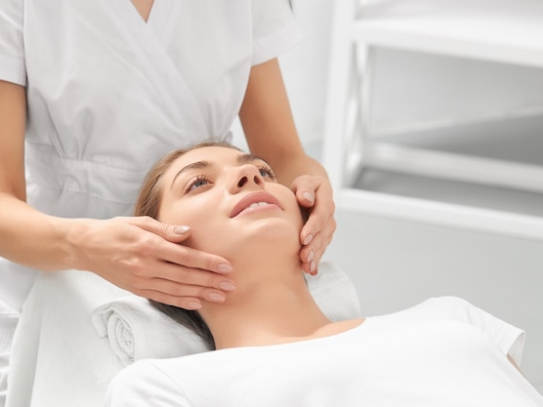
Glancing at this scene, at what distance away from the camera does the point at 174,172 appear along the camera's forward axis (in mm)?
1486

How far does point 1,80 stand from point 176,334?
1.46ft

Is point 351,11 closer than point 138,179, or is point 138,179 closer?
point 138,179

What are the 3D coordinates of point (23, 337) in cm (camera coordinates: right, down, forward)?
(-37, 20, 147)

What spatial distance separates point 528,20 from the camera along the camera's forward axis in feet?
9.80

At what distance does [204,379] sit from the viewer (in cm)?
124

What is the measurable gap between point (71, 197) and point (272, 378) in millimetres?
512

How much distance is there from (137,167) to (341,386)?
540 millimetres

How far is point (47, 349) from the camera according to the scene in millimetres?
1431

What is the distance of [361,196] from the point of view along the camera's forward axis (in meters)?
3.04

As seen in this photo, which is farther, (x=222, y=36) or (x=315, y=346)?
(x=222, y=36)

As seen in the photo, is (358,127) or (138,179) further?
(358,127)

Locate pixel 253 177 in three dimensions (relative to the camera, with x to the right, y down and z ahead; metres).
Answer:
(-0.03, -0.04, 1.46)

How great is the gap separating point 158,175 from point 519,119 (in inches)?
102

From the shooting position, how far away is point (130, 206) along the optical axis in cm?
161

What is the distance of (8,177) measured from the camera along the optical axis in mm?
1425

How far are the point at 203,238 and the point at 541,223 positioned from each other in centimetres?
177

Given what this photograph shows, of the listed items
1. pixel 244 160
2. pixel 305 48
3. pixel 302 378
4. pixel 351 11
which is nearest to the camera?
pixel 302 378

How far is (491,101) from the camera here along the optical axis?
3849mm

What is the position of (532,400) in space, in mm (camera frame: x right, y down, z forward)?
(345, 260, 1306)

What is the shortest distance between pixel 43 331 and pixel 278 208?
39 centimetres

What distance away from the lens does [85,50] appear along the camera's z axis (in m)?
1.48

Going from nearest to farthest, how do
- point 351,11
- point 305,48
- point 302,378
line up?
point 302,378, point 351,11, point 305,48
